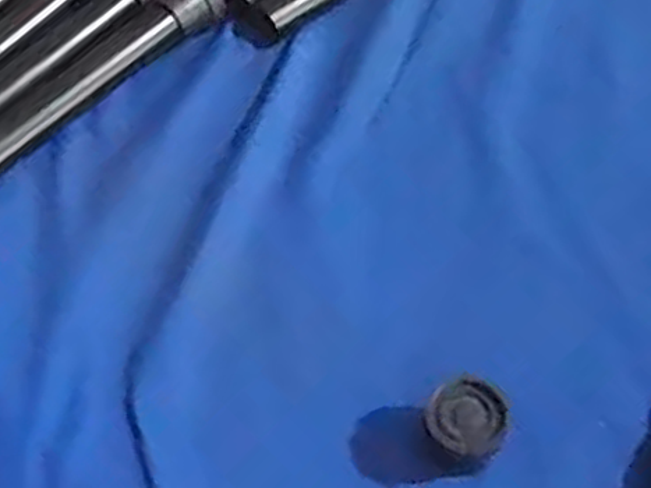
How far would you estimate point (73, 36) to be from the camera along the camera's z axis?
53.8 centimetres

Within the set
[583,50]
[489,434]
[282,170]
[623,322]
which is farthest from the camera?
[583,50]

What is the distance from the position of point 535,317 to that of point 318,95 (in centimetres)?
17.8

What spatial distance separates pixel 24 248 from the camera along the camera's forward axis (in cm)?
47.8

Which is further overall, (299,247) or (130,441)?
(299,247)

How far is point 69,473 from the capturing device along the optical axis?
40.5 cm

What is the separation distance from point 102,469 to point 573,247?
0.254 meters

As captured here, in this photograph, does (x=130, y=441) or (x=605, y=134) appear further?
(x=605, y=134)

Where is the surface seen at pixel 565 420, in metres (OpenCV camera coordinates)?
(0.106, 0.078, 0.413)

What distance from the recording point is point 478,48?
55.1 centimetres

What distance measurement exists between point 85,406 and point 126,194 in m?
0.125

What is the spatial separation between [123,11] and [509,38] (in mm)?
234

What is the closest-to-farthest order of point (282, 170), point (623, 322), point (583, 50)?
point (623, 322), point (282, 170), point (583, 50)

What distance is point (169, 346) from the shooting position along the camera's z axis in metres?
0.439

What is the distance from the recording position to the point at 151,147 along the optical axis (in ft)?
1.683

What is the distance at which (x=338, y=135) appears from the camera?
511 millimetres

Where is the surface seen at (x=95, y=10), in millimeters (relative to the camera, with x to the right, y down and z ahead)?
(-140, -142, 549)

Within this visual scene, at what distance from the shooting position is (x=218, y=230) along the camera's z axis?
0.472 metres

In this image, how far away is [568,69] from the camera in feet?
1.781

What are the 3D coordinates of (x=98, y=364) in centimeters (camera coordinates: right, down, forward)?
(-10.9, 5.7, 43.7)

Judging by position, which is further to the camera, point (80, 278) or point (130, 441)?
point (80, 278)

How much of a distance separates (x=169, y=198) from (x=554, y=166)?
210 millimetres

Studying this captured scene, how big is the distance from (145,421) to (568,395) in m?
0.192
